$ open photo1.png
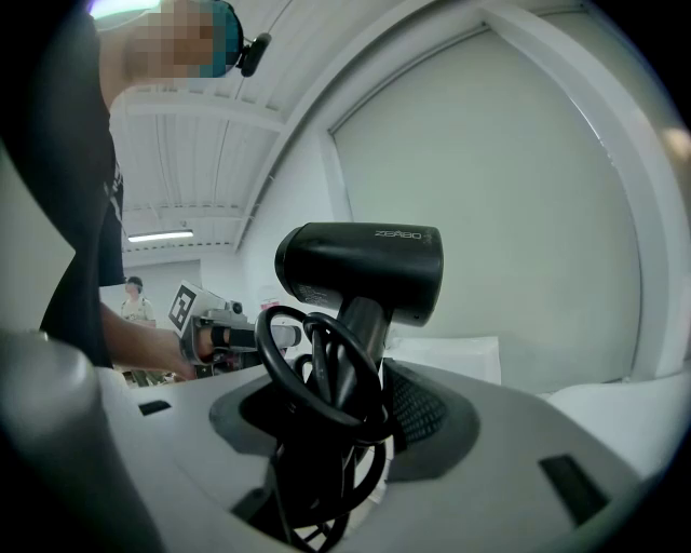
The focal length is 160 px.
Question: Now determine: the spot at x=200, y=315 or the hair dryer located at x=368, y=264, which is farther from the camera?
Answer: I think the spot at x=200, y=315.

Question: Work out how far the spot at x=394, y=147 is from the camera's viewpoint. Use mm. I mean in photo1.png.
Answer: 818 mm from the camera.

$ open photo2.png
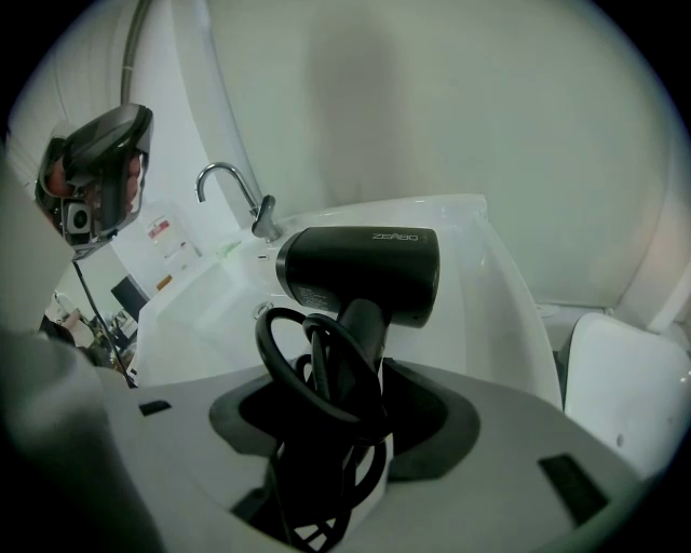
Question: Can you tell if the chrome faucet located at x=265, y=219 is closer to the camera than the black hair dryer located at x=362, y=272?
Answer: no

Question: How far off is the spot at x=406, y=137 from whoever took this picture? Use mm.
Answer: About 300 mm.

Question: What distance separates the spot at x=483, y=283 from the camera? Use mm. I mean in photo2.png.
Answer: Approximately 153 mm.

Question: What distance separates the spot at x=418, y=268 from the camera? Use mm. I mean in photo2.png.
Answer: About 98 mm from the camera.

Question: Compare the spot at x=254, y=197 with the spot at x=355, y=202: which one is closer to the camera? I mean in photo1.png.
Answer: The spot at x=355, y=202, it seems.

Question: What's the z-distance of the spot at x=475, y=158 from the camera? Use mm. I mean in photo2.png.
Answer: Roughly 260 mm.

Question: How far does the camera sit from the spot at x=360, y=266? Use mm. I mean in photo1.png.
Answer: Its depth is about 104 mm.

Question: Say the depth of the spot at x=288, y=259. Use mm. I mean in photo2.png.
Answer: Maybe 117 mm.

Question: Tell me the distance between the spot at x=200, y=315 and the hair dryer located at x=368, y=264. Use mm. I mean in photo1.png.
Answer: It comes to 233 mm.

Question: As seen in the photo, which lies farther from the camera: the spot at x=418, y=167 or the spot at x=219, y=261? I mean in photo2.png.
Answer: the spot at x=219, y=261

